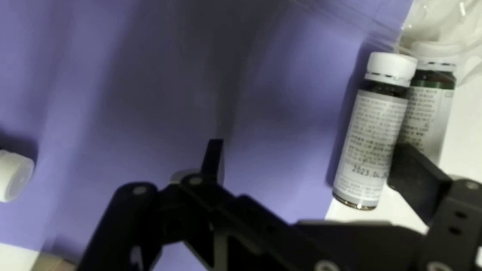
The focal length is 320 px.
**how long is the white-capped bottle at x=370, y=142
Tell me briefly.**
The object referred to as the white-capped bottle at x=370, y=142 is roughly 8.1 centimeters long.

